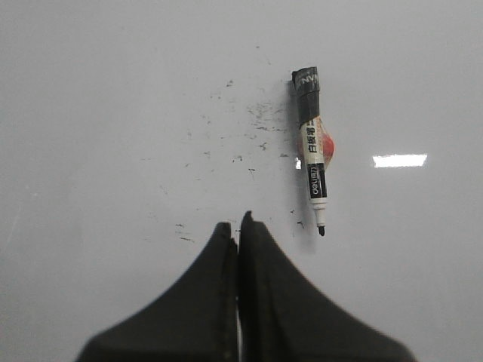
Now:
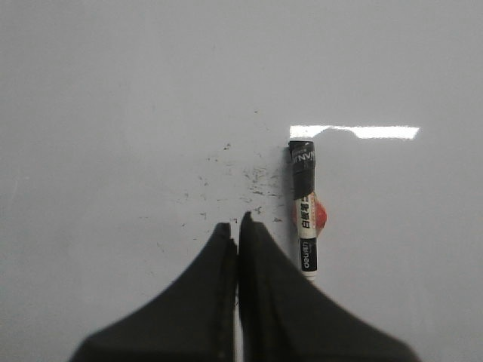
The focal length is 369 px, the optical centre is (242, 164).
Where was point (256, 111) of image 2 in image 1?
[257, 47]
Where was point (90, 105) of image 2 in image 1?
[94, 51]
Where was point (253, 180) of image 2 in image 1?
[257, 116]
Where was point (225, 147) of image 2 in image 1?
[227, 84]
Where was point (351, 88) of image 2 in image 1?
[352, 18]
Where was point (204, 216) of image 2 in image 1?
[208, 154]
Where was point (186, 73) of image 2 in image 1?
[187, 14]
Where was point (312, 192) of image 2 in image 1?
[318, 116]
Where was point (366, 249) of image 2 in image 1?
[378, 180]
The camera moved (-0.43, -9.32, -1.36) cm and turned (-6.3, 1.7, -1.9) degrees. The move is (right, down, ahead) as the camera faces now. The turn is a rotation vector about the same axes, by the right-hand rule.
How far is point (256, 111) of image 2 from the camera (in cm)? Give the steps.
Match in image 1: (257, 47)
Lens distortion: small
Without the rotation = (257, 47) rotated by (6.3, -1.7, 1.9) degrees = (251, 1)
Parallax in y = 1 − 111 = -110 px
Pixels from centre = 1 − 164 = -163 px
Depth = (focal length × move down − pixels from centre × move ahead) ÷ parallax = (369 × (-9.32) − (-163) × (-1.36)) ÷ (-110) = (-3439.08 − 221.68) ÷ (-110) = -3660.76 ÷ (-110) = 33.3 cm
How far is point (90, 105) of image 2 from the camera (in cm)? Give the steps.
Match in image 1: (94, 51)
Lens distortion: small
Without the rotation = (94, 51) rotated by (6.3, -1.7, 1.9) degrees = (79, -2)
Parallax in y = -2 − 105 = -107 px
Pixels from centre = -2 − 164 = -166 px
Depth = (focal length × move down − pixels from centre × move ahead) ÷ parallax = (369 × (-9.32) − (-166) × (-1.36)) ÷ (-107) = (-3439.08 − 225.76) ÷ (-107) = -3664.84 ÷ (-107) = 34.3 cm
